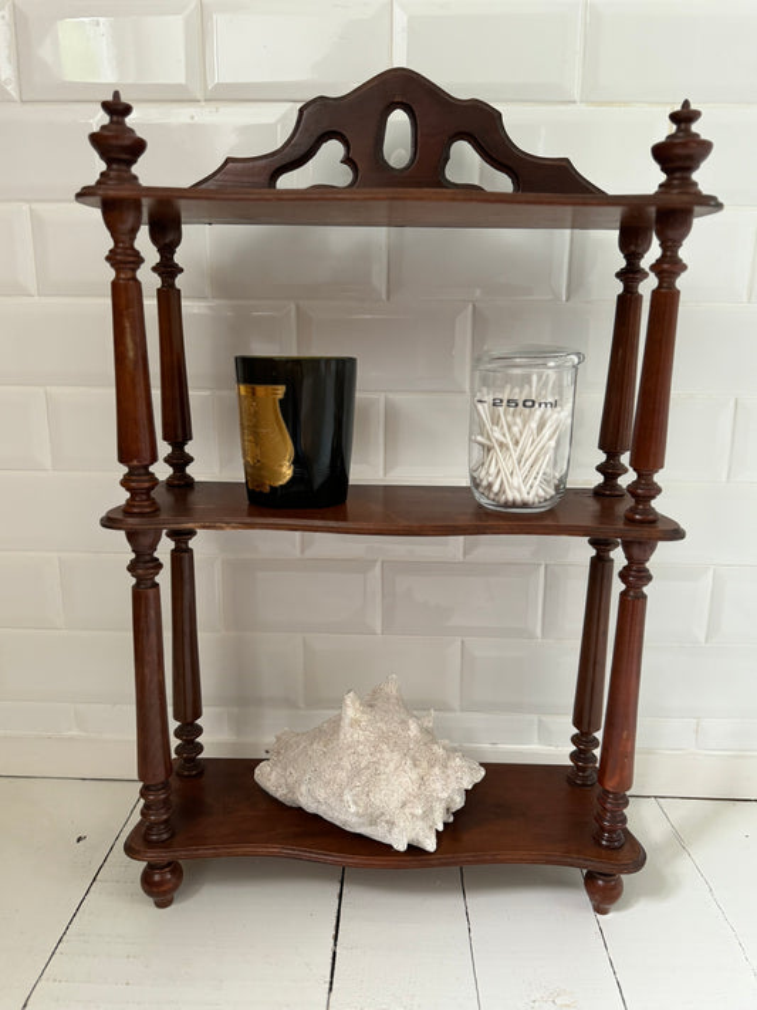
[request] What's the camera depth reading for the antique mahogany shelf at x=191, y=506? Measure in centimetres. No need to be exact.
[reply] ~79 centimetres
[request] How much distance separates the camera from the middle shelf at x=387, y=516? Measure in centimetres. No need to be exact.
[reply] ~77 centimetres
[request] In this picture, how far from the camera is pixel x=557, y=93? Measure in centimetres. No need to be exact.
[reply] ~86 centimetres
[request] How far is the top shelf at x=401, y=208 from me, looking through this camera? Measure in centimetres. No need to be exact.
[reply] ~74 centimetres
